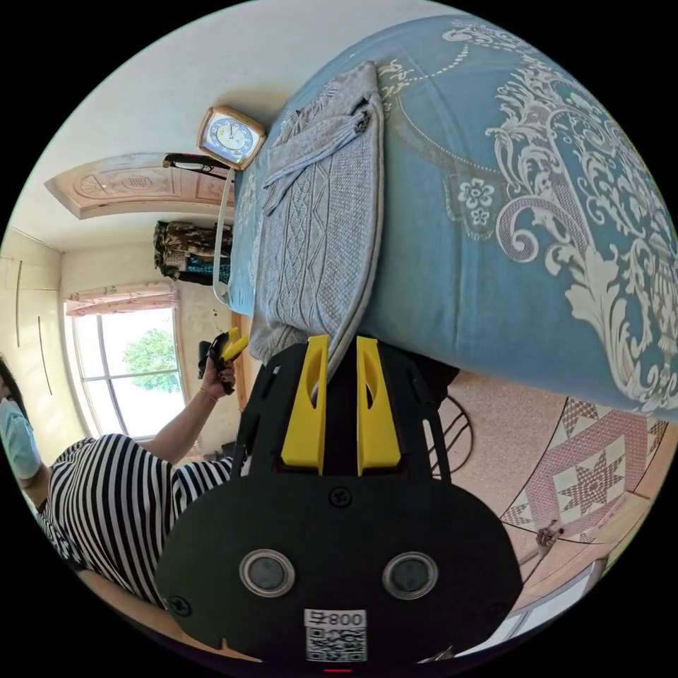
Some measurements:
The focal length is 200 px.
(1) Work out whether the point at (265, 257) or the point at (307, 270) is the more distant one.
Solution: The point at (265, 257)
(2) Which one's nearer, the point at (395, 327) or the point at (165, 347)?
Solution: The point at (395, 327)
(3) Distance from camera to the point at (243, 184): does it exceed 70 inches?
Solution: No
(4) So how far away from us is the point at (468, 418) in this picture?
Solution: About 24.7 inches
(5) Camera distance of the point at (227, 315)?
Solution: About 112.4 inches
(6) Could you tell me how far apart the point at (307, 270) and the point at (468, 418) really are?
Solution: About 29.2 inches
